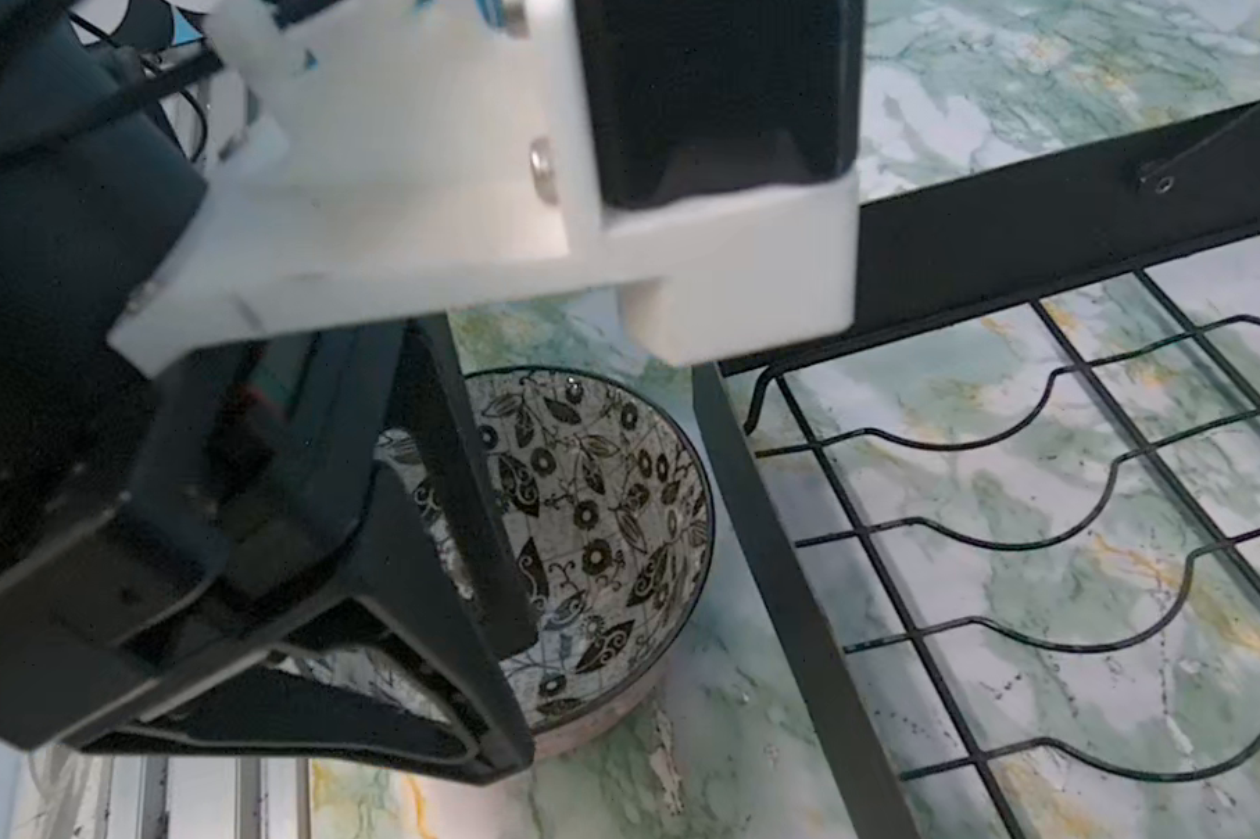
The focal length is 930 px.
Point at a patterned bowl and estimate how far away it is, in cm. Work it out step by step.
Position in the image: (594, 462)
Edge pixels: (580, 372), (624, 713)
Size in pixels = sqrt((624 - 580)^2 + (713 - 372)^2) = 344 px
True size: about 9.8 cm
Distance = focal length * true size / size in pixels = 930 * 9.8 / 344 = 26.5 cm
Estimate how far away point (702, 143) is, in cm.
10.4
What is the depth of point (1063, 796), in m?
0.24
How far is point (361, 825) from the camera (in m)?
0.27
